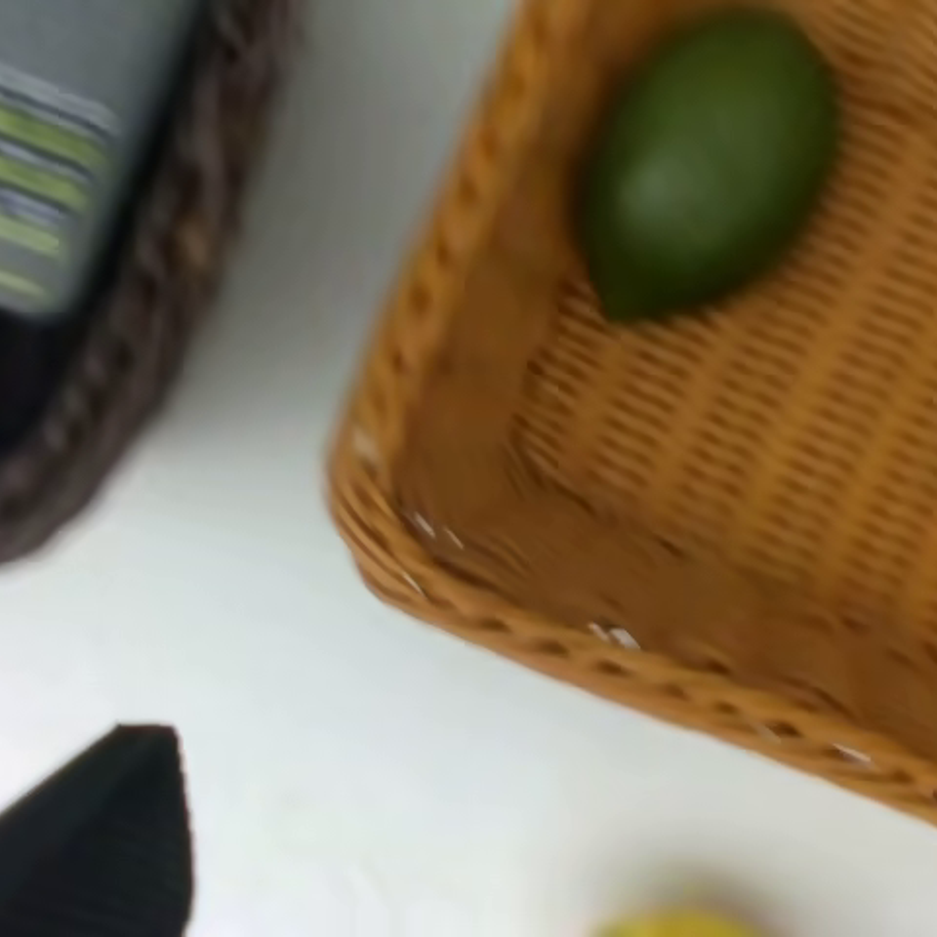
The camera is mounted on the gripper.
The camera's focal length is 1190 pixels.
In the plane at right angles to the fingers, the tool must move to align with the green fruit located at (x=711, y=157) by 3.8 cm right and 3.4 cm up.
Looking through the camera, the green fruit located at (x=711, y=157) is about 28.1 cm away.
